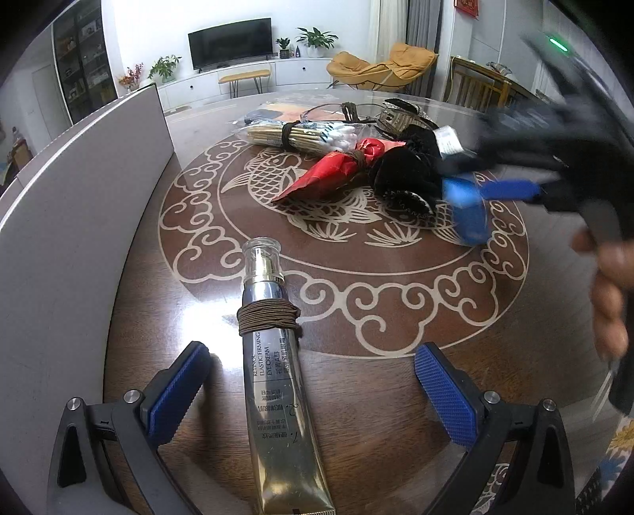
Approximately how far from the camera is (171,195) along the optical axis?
19.3cm

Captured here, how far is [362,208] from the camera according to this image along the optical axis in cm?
17.5

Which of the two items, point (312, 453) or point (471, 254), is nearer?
point (312, 453)

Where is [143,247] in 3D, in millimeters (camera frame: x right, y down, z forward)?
(-130, -18, 157)

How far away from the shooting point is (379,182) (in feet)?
0.56

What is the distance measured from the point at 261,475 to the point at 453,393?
0.267 ft

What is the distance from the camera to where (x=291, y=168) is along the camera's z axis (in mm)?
208

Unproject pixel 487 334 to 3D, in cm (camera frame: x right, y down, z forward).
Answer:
(10.8, 3.9, 11.5)

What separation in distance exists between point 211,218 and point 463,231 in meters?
0.18

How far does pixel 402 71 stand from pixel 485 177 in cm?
193.7

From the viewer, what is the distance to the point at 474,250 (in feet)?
0.50

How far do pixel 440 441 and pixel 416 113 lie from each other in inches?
11.25

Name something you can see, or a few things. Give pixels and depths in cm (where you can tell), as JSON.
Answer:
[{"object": "grey box", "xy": [79, 222]}, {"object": "brown hair tie", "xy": [269, 319]}, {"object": "silver eye cream tube", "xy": [277, 396], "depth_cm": 9.0}, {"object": "red packet", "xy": [329, 172], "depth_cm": 16.5}, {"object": "round table", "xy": [396, 301], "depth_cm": 13.1}]

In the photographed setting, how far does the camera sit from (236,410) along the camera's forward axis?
0.10m

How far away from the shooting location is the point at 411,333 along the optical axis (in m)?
0.12

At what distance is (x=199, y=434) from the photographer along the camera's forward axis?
0.09 metres

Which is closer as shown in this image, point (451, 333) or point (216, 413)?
point (216, 413)

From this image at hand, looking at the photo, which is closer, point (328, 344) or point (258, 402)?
point (258, 402)
